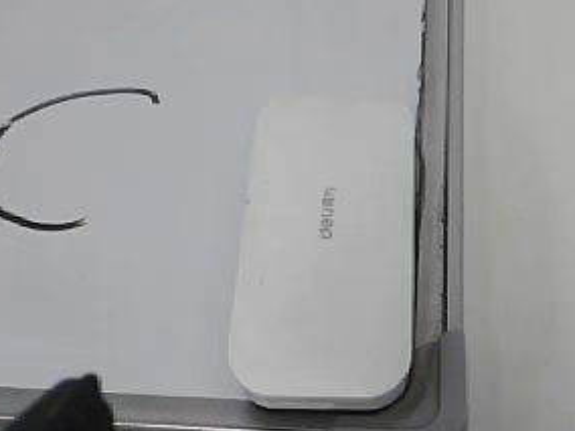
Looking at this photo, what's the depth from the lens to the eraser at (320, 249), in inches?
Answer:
14.1 inches.
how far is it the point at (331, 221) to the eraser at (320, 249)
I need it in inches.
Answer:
0.5 inches.
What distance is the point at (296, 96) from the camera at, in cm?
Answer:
42.7 centimetres.
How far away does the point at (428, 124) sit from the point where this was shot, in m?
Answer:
0.411 metres.
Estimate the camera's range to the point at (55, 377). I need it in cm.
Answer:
36.0 centimetres.
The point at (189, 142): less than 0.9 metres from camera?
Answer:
Yep.
